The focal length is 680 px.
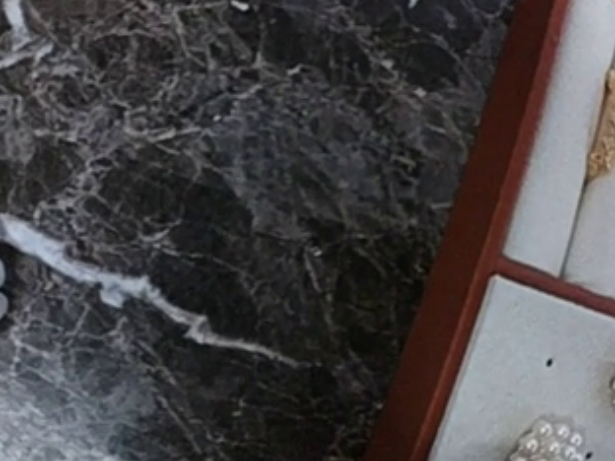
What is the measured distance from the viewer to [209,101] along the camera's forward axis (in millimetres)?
127

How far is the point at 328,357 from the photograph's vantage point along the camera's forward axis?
0.420ft

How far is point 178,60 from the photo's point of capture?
0.414 ft

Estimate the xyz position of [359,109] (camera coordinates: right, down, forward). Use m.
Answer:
(0.010, -0.024, 0.131)

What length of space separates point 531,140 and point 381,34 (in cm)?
4.0

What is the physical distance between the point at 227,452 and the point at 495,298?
58mm

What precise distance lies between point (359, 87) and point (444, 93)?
0.058 feet

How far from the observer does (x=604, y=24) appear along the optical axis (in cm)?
11.5

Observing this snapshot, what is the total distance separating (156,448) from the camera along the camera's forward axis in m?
0.12

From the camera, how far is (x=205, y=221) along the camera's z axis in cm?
12.6

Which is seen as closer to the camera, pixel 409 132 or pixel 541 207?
pixel 541 207

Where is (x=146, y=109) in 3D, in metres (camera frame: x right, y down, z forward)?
(-0.031, -0.023, 0.125)

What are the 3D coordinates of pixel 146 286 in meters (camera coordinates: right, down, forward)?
(-0.030, 0.011, 0.124)

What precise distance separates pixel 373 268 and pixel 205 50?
5.3 centimetres

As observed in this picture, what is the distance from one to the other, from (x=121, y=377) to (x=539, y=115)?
90mm

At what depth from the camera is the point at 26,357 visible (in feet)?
0.40

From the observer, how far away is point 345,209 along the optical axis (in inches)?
5.10

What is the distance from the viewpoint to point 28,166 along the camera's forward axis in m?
0.12
